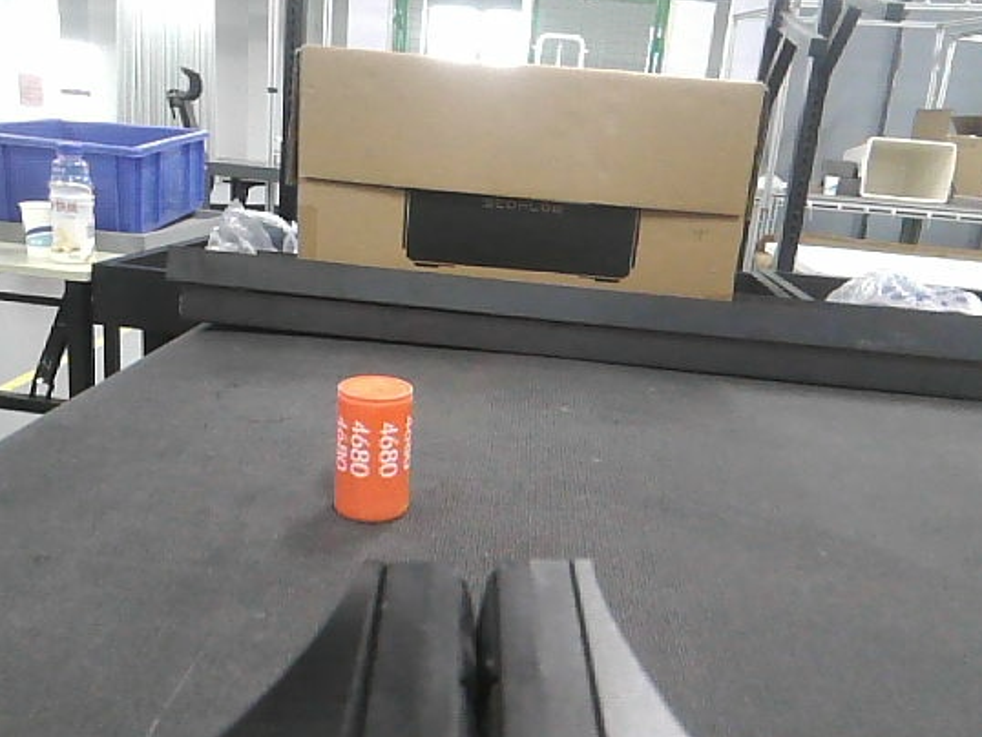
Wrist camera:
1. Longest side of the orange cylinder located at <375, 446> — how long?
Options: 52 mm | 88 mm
88 mm
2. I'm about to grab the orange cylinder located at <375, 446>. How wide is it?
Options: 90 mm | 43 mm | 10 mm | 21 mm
43 mm
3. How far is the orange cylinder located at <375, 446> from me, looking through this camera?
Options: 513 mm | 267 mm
513 mm
